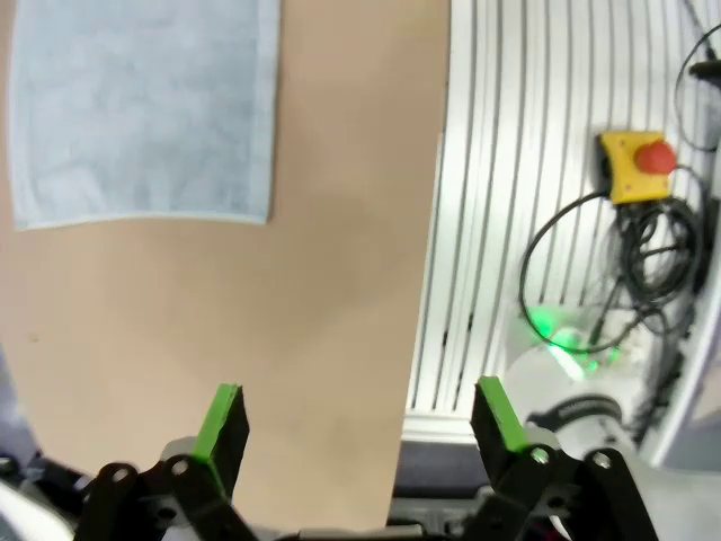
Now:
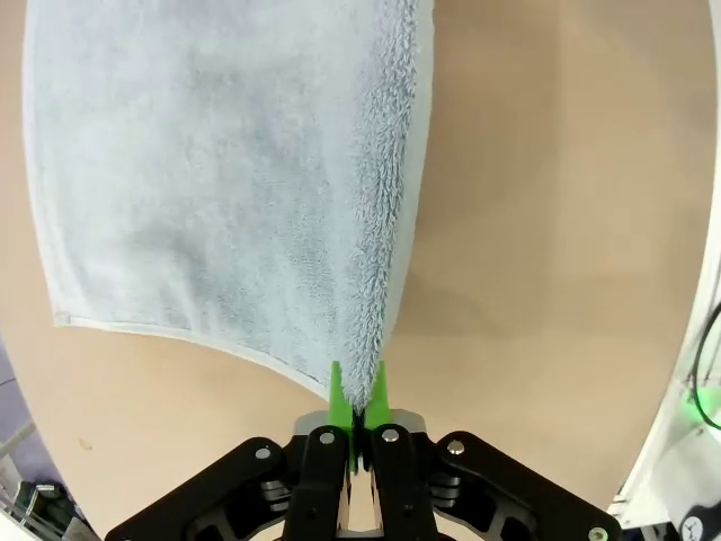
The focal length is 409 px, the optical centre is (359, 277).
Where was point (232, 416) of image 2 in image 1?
[124, 284]
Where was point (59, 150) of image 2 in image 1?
[31, 107]
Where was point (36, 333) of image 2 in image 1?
[0, 242]
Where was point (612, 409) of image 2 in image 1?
[376, 275]
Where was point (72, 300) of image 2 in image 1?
[29, 210]
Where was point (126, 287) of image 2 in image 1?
[65, 195]
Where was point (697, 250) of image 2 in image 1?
[425, 151]
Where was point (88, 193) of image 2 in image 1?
[47, 134]
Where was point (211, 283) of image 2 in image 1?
[114, 186]
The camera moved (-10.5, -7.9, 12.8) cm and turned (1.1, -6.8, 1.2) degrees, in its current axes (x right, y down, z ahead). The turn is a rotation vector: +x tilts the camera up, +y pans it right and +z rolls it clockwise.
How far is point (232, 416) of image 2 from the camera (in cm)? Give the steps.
In image 1: (124, 284)
Lens distortion: too large to triangulate
Estimated depth ≈ 27.1 cm
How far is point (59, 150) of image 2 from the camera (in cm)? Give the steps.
In image 1: (31, 107)
Lens distortion: too large to triangulate
Estimated depth ≈ 22.6 cm
